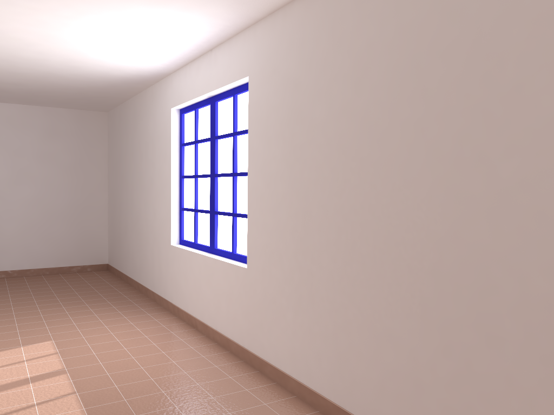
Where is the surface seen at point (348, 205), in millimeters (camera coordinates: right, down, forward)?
(387, -10, 2592)

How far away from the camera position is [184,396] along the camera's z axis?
301cm

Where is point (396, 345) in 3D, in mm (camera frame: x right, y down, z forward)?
(572, 663, 2302)

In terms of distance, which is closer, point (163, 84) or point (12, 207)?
point (163, 84)

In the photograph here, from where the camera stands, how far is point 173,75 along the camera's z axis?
4.93 metres

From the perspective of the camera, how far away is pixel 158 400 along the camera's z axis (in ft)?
9.67

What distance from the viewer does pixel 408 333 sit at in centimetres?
224

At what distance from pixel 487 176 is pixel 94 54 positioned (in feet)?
12.1

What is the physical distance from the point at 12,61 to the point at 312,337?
3868 mm

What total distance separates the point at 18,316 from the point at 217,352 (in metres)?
2.36

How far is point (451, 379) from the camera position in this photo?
203 cm

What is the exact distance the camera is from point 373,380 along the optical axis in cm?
244

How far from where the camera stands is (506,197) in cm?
181

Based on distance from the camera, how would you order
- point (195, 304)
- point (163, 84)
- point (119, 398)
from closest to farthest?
point (119, 398), point (195, 304), point (163, 84)

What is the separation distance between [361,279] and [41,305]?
4.19 metres

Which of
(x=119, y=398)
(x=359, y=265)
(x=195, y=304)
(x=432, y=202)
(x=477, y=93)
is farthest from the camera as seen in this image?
(x=195, y=304)

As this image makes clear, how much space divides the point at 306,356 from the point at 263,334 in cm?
53

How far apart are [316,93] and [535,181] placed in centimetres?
144

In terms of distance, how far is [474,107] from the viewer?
1925 mm

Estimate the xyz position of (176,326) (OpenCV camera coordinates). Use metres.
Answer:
(-0.95, 1.12, 4.54)

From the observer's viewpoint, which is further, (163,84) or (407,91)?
(163,84)

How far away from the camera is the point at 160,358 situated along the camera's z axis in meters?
3.67
